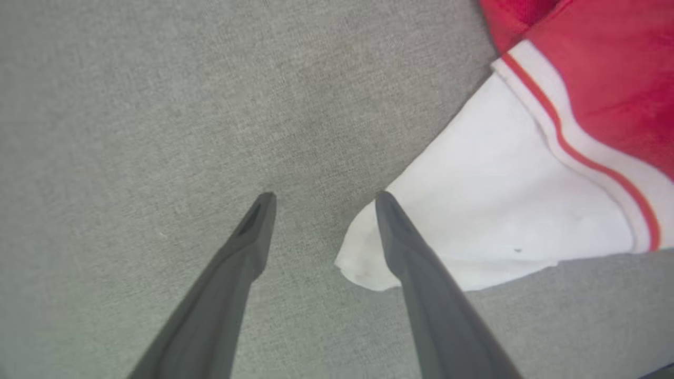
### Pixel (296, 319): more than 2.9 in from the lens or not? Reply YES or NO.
YES

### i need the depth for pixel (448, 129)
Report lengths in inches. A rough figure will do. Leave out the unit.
5

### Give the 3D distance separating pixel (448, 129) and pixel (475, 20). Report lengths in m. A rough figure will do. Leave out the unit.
0.06

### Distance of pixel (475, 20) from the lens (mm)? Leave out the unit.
129

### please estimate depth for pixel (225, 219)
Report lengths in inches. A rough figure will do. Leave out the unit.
6

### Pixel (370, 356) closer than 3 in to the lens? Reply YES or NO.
NO

